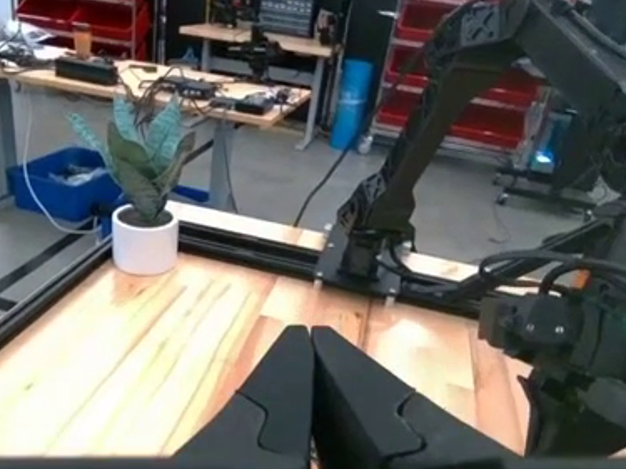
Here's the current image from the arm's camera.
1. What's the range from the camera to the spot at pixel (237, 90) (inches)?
91.6in
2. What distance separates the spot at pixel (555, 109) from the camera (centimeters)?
401.4cm
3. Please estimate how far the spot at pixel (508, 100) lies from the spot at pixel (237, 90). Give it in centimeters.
274.9cm
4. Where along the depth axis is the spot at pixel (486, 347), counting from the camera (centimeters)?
73.9cm
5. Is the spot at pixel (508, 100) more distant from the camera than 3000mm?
yes
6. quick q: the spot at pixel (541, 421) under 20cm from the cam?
no
